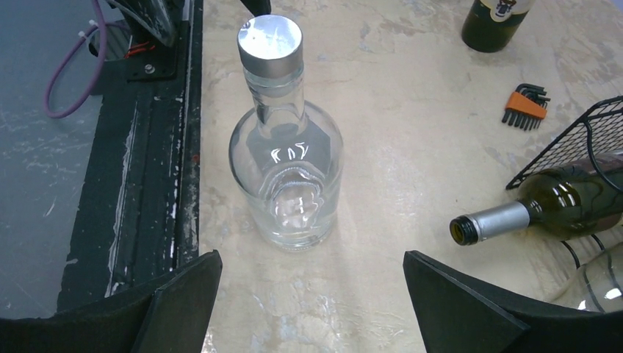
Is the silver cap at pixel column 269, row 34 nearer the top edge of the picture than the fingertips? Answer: yes
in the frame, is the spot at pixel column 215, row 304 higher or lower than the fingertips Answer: lower
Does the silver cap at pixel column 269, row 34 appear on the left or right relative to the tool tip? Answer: left
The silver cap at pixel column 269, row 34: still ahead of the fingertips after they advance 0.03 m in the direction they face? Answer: yes
